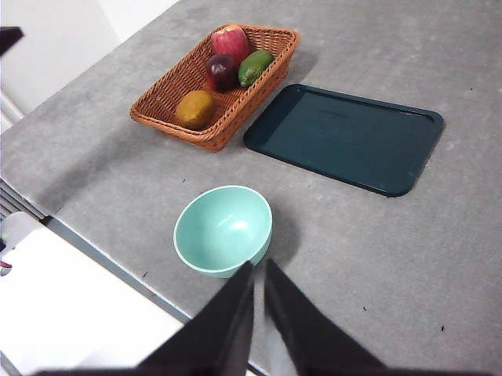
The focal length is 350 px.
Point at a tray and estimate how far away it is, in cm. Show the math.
Pixel: (346, 137)
Opposite edges: (267, 107), (427, 159)
Span in the image = sqrt((427 - 267)^2 + (159 - 107)^2) = 168 px
Actual span: about 27.0 cm
Depth = focal length * actual span / span in the image = 350 * 27.0 / 168 = 56.2 cm
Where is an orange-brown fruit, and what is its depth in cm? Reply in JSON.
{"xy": [195, 109], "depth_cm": 56.7}
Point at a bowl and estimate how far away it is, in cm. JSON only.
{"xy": [223, 229], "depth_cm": 45.4}
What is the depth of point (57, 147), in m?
0.681
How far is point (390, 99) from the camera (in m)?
0.560
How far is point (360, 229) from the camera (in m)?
0.432
